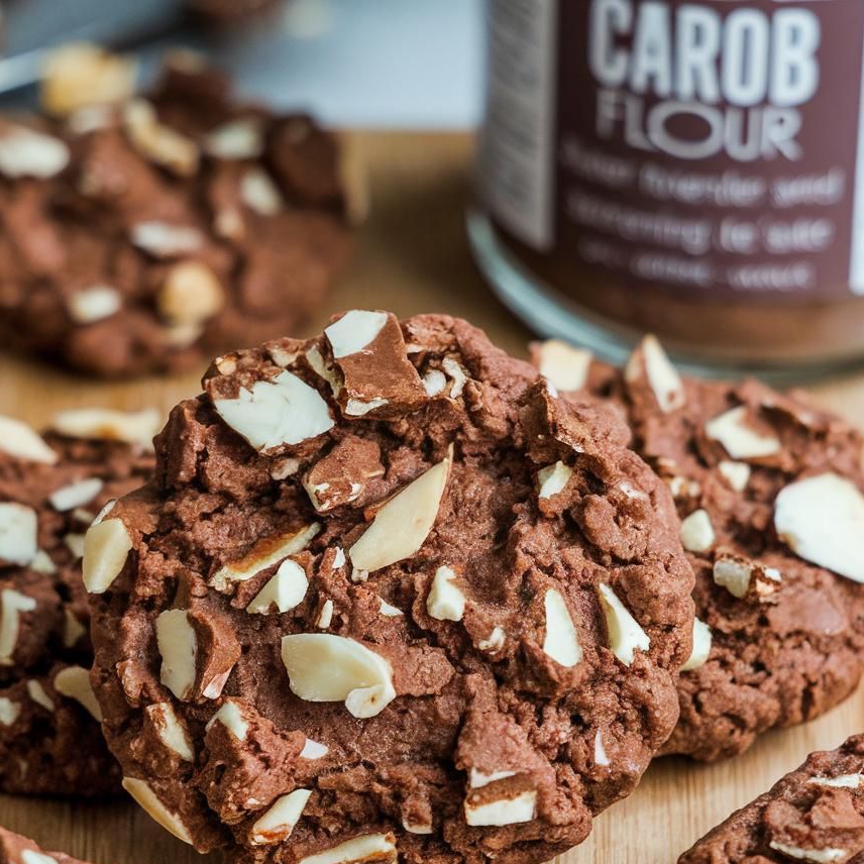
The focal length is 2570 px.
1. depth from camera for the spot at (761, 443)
33.2 cm
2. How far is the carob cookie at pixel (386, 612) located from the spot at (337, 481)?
1.6 cm
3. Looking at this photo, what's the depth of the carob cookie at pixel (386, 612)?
29.3 cm
